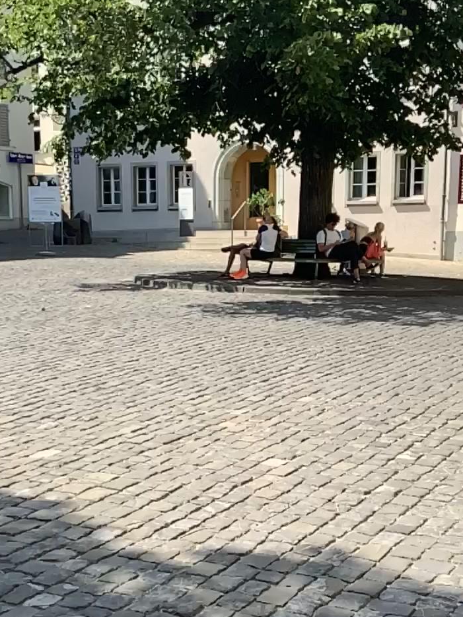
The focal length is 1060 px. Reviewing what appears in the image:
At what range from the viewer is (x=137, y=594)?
3.94m

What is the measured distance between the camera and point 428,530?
15.4 ft

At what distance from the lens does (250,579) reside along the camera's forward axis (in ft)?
13.4

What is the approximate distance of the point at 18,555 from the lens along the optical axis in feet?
14.4
